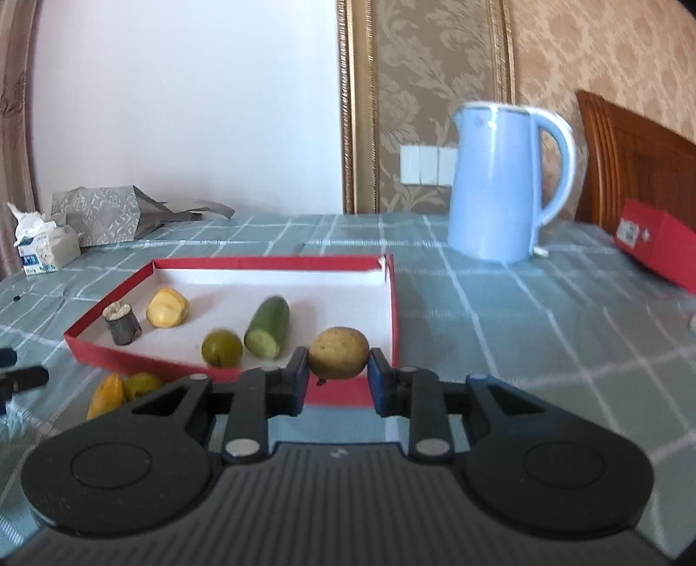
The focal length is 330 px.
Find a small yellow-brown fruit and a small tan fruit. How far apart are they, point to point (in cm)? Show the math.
Small yellow-brown fruit: pixel (168, 309), depth ≈ 29.9 cm
Small tan fruit: pixel (339, 352), depth ≈ 13.1 cm
Gap across the image ≈ 17.4 cm
Depth gap = 29.9 − 13.1 = 16.8 cm
Straight-line distance = √(gap across the image² + depth gap²) = √(17.4² + 16.8²) = 24.2 cm
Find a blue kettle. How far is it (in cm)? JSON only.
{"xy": [496, 213], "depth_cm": 41.9}
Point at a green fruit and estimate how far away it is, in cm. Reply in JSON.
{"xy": [221, 350], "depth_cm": 23.3}
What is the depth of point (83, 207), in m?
0.548
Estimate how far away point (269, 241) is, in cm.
53.8
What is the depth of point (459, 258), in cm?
44.9
